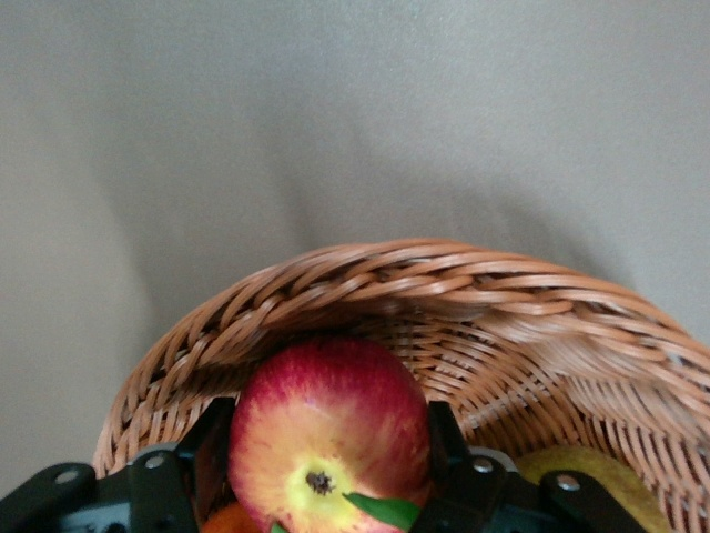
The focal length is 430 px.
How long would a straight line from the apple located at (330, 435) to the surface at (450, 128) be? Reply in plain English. 12.4 cm
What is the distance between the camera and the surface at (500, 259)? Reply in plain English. Close to 11.7 cm.
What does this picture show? A black gripper has its jaws on either side of a red and yellow apple in a brown wicker basket, with parts of other fruit-like items visible, against a plain grey surface.
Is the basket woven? Yes, the basket is woven.
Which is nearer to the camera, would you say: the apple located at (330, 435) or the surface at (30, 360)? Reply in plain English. It's the apple located at (330, 435).
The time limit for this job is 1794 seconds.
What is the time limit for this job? 1794 seconds
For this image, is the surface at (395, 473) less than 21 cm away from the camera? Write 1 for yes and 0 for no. 1
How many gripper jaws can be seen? Two gripper jaws can be seen.
